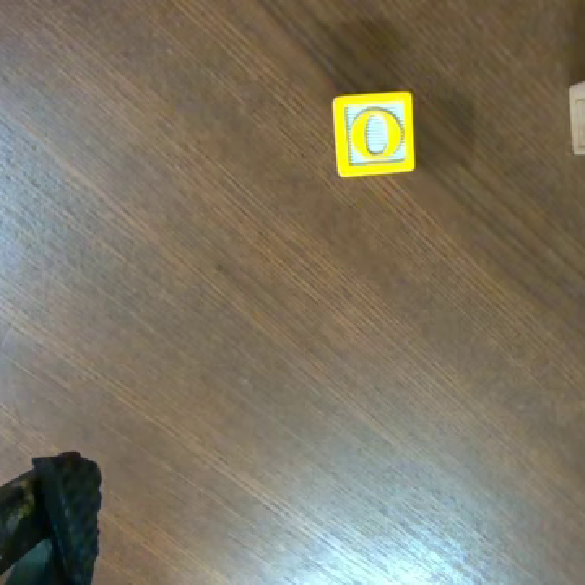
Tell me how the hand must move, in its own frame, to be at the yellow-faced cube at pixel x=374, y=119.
Right 0.7 centimetres, up 4.3 centimetres and forward 14.3 centimetres.

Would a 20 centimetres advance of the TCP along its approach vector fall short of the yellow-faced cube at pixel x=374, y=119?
Nope.

